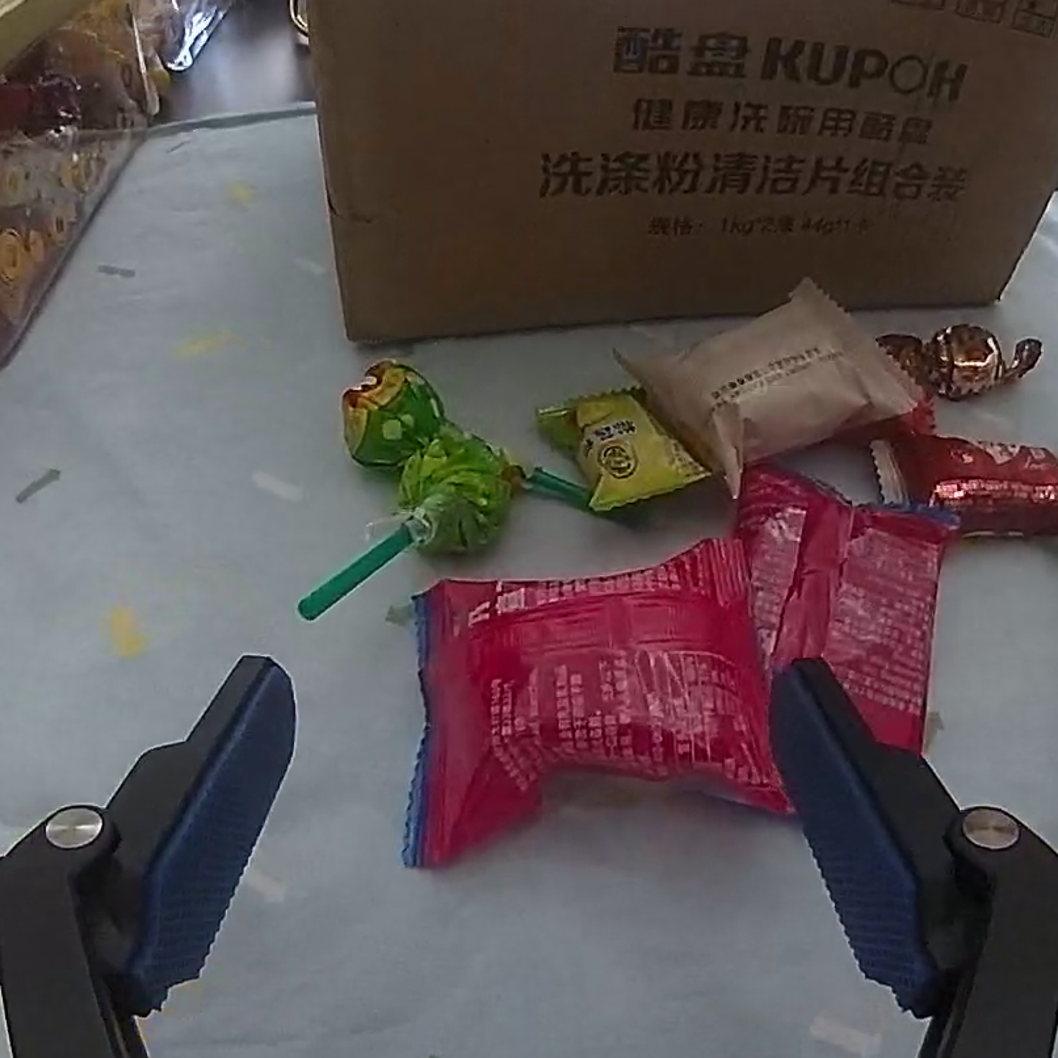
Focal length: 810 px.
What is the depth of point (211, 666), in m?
0.157
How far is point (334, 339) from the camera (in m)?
0.227
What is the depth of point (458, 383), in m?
0.217
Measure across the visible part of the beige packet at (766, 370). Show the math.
Physical size ≈ 3.5 cm
Edges: (744, 322), (802, 449)
Apparent size = sqrt((802 - 744)^2 + (449 - 322)^2) = 140 px
